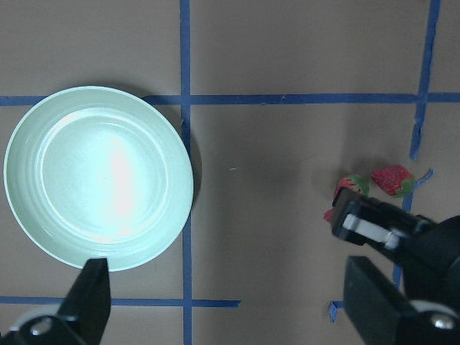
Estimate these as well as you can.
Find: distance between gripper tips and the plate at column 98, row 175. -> About 28.9 centimeters.
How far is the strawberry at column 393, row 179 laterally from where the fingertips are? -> Right 17.7 centimeters.
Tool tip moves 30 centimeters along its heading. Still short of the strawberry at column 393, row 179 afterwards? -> No.
